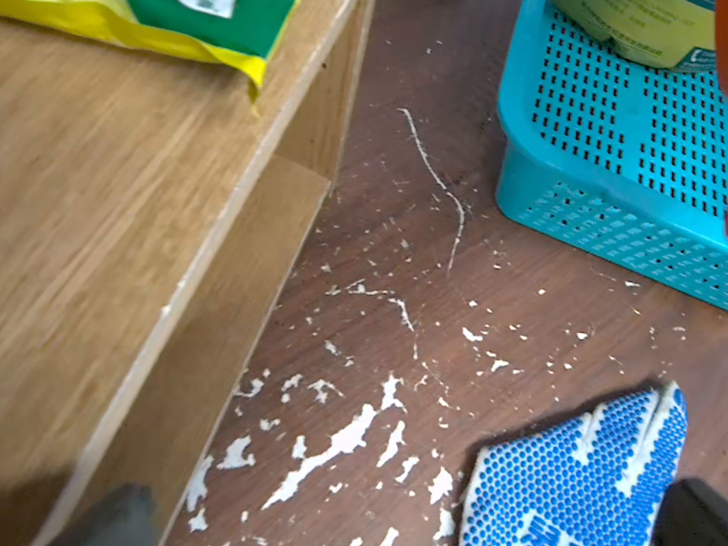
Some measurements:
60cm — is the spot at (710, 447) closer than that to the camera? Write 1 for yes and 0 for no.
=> 1
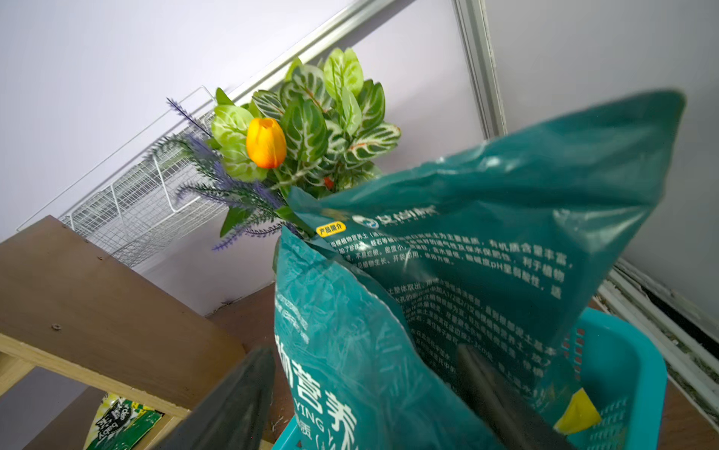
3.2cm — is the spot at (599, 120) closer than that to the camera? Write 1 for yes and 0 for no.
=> 0
